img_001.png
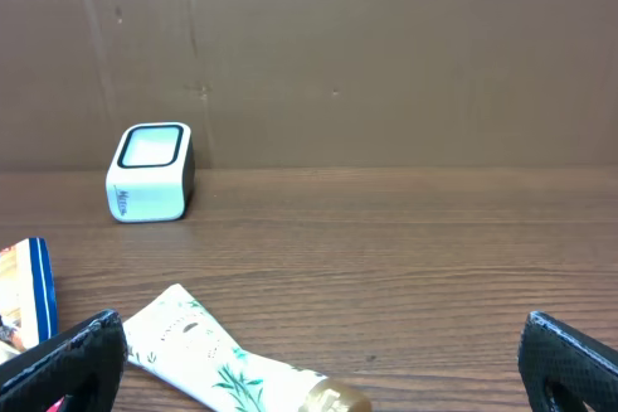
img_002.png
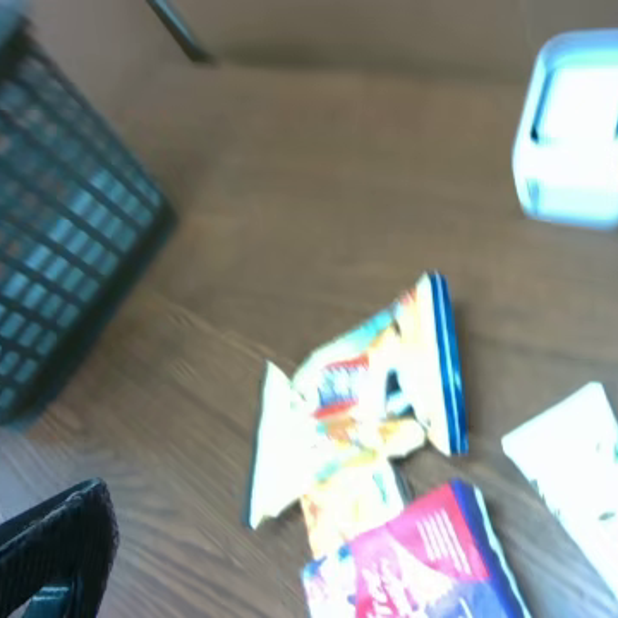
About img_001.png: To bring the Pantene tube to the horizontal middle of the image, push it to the right.
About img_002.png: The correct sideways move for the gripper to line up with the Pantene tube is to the right.
